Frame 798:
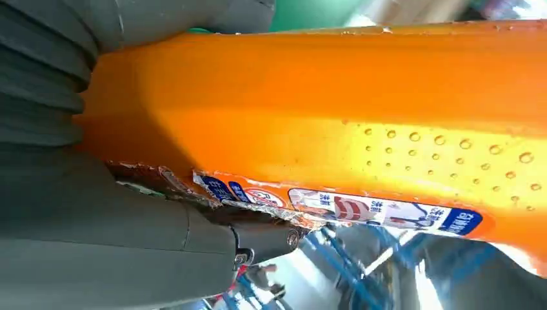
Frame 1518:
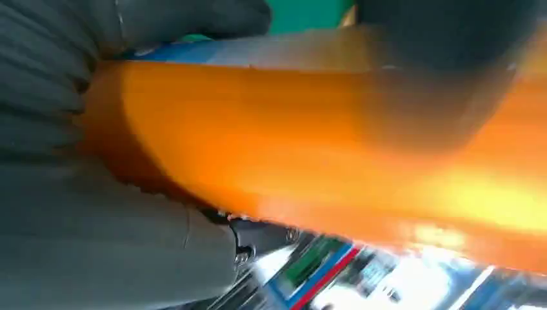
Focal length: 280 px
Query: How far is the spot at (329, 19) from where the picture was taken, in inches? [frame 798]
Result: 23.2
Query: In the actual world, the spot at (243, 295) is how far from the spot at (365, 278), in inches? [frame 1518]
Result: 112.3
